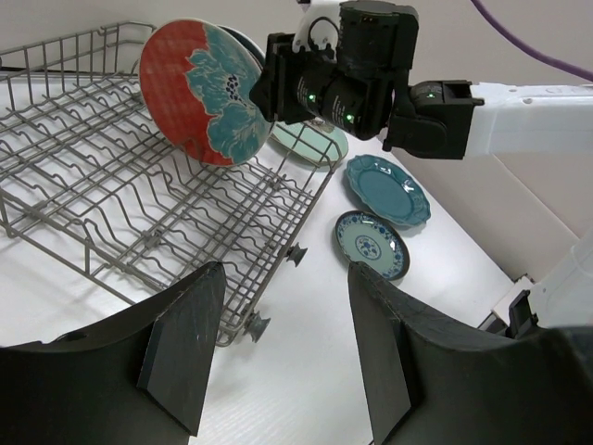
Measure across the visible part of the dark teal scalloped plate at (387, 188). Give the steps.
Real span ≈ 20.1 cm
Edges: (352, 159), (423, 222)
Span in pixels = √((423 − 352)² + (222 − 159)²) = 95 px
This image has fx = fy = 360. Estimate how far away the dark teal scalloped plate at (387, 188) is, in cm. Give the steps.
Distance = focal length × real span / span in pixels = 360 × 20.1 / 95 = 76.2 cm
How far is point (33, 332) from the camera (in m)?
0.357
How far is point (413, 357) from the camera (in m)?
0.066
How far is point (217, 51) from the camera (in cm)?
48.0
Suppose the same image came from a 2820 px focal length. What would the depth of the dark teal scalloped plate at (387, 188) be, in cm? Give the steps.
Distance = focal length × real span / span in pixels = 2820 × 20.1 / 95 = 596.7 cm
